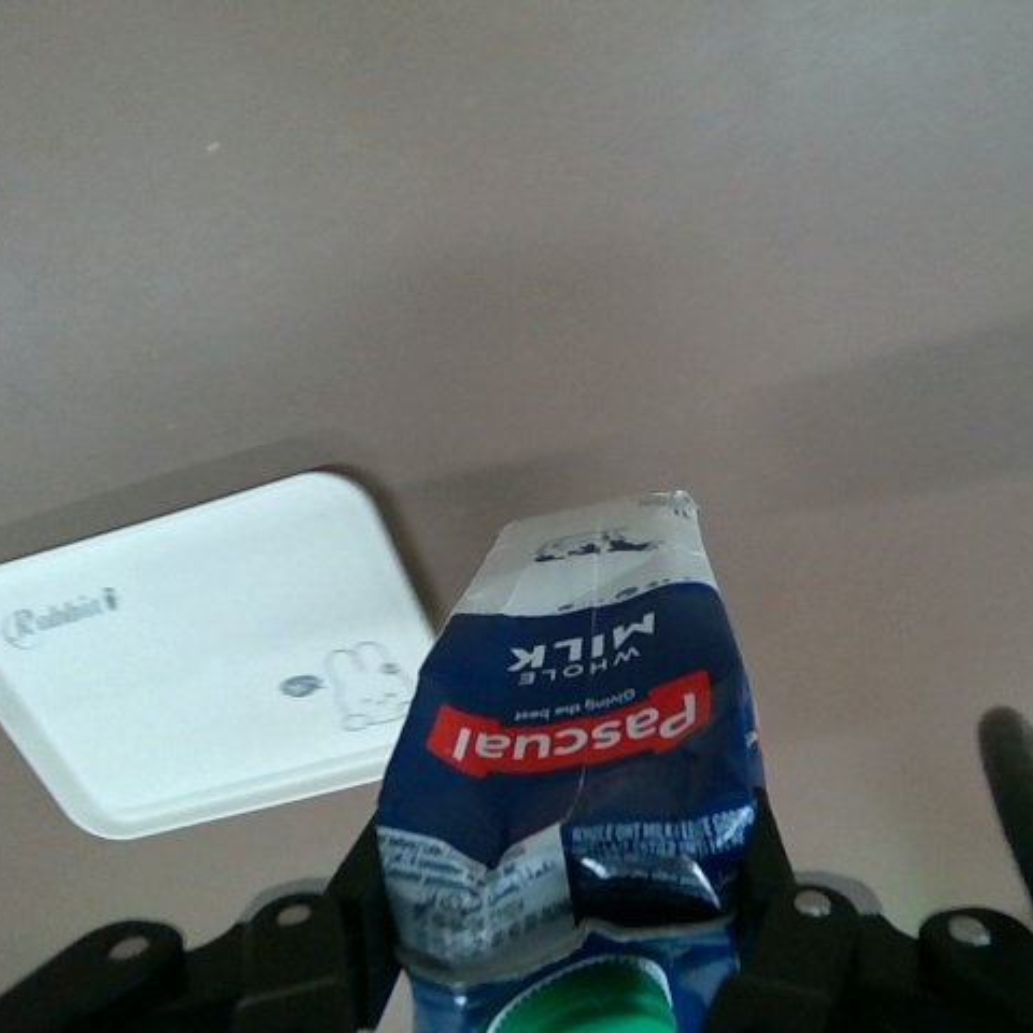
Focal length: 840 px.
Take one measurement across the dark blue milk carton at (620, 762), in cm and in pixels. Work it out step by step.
Actual span ≈ 7.1 cm
Edge pixels: (390, 762), (760, 762)
Apparent span = 760 − 390 = 370 px
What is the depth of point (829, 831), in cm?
60.4
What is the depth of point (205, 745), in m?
0.569
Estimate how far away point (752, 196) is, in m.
0.431
